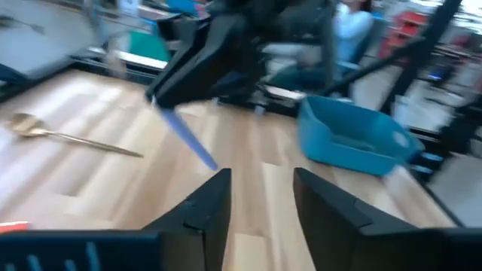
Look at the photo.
fingertips to the gold spoon along approach axis (centimetres): 21.8
sideways offset of the gold spoon from fingertips (centimetres): 30.7 to the left
